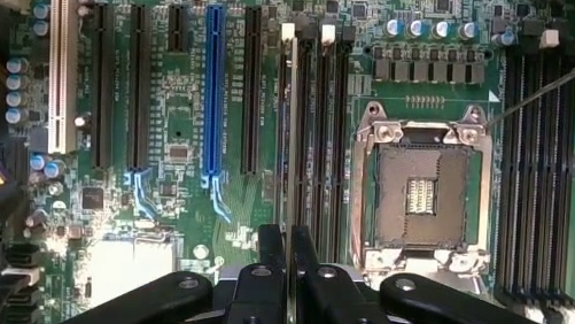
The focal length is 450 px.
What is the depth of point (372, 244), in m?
0.25
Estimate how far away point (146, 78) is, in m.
0.25
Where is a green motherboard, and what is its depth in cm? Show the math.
Pixel: (137, 211)
Edges: (12, 128), (508, 93)
Size in pixels = √((508 − 12)² + (128 − 93)²) = 497 px
Physical size ≈ 27.5 cm
Distance = focal length × physical size / size in pixels = 450 × 27.5 / 497 = 24.9 cm
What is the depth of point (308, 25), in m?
0.23
